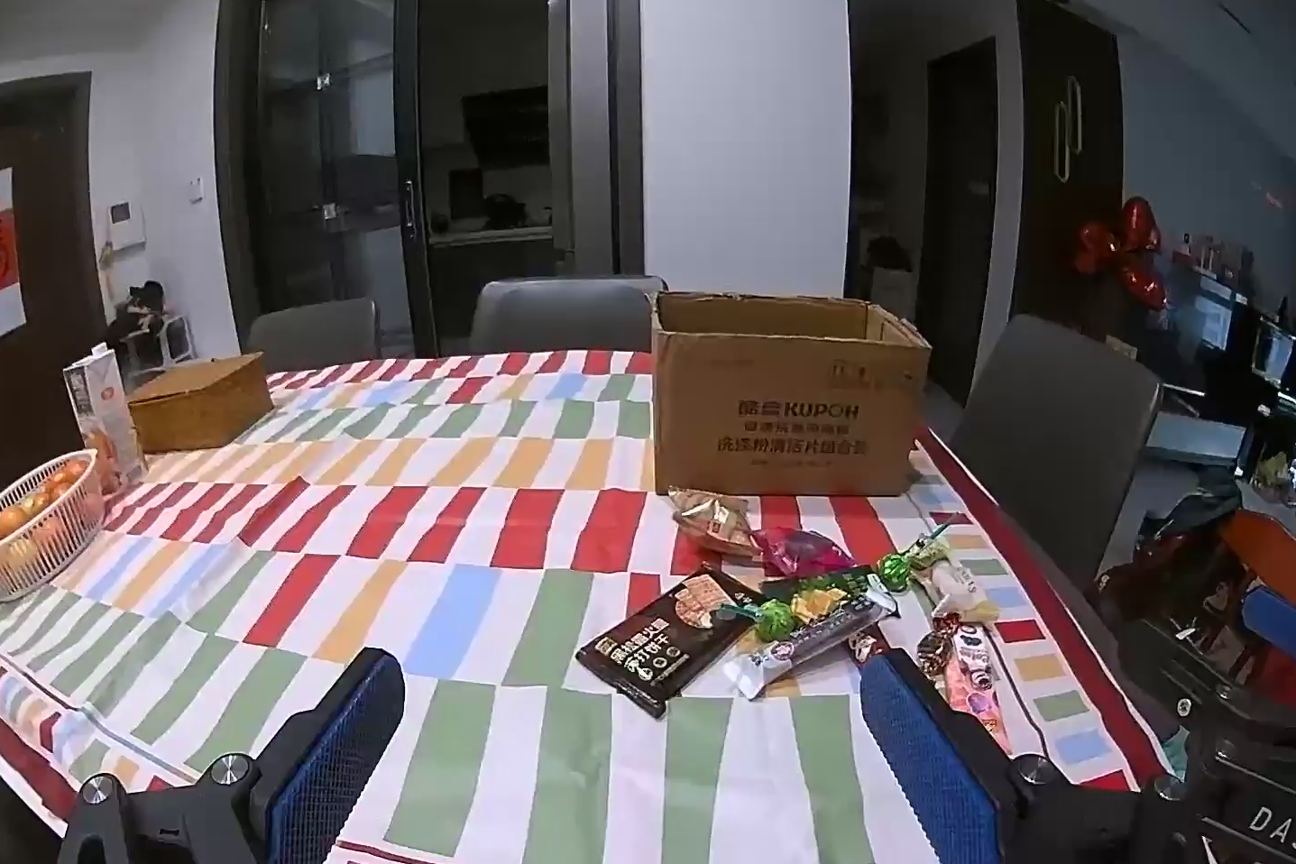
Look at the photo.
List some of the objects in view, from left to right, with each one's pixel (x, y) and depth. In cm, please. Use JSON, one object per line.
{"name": "cardboard box", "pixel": [193, 405], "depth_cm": 59.5}
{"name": "gray chair", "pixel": [344, 331], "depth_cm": 94.4}
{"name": "gray chair", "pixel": [613, 313], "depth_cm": 96.6}
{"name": "black snack package", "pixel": [648, 657], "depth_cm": 30.6}
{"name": "brown snack bag", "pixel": [719, 523], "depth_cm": 39.7}
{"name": "cardboard box", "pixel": [753, 394], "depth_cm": 43.1}
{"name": "green wrapped candy", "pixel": [776, 620], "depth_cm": 32.4}
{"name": "pink snack package", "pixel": [791, 553], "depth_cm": 36.5}
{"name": "green wrapped candy", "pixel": [895, 570], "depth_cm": 36.0}
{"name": "green wrapped candy", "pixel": [928, 553], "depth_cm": 38.2}
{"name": "pink snack package", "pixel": [962, 693], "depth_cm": 26.9}
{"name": "gray chair", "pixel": [1056, 424], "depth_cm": 68.9}

